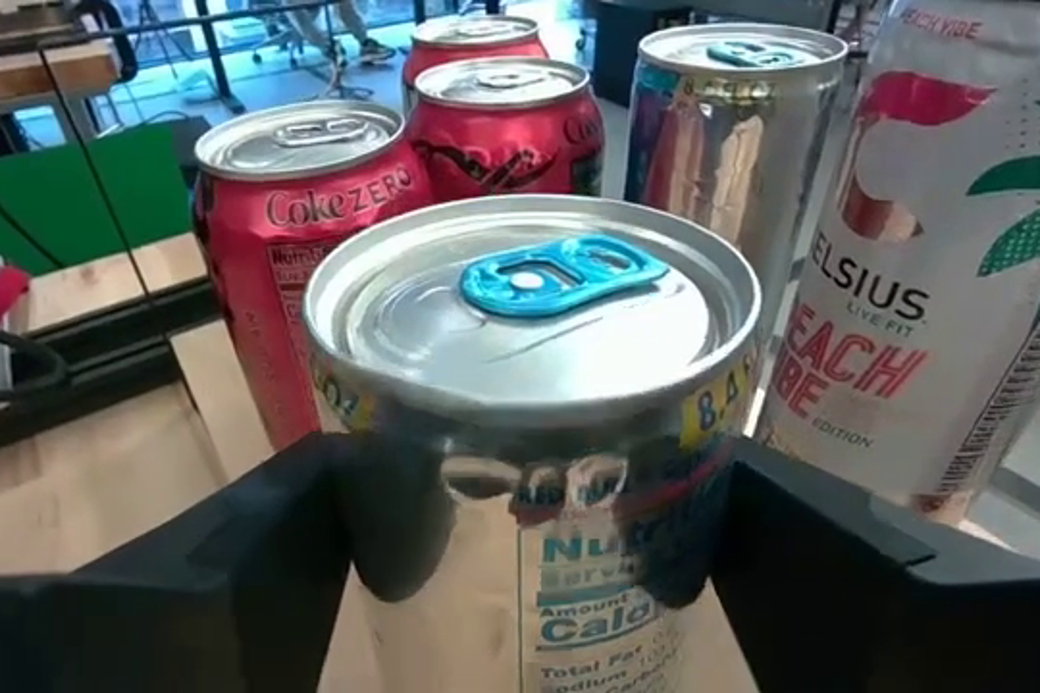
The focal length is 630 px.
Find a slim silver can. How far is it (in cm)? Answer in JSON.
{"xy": [738, 83], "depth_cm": 14.7}
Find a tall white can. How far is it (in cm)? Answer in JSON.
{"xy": [938, 318], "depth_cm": 12.4}
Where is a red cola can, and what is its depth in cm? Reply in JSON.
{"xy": [507, 126], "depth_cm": 17.3}
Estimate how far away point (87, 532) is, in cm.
26.9
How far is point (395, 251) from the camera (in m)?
0.09
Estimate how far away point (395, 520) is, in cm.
7.3
